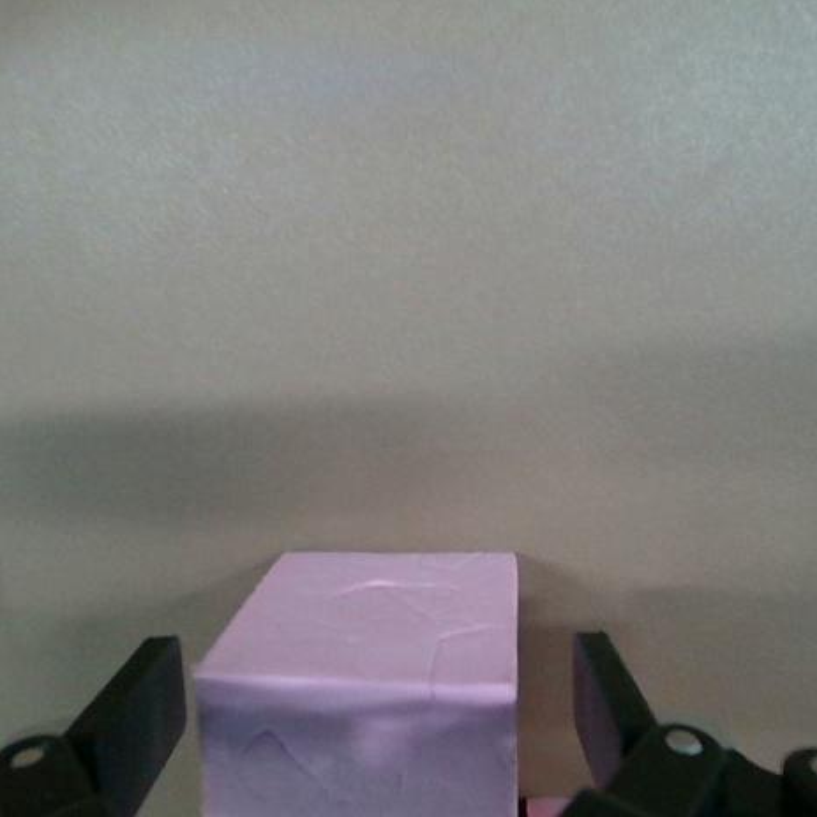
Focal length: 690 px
How far is the purple block at x=357, y=685 from my fingertips? Spell it out.
four centimetres

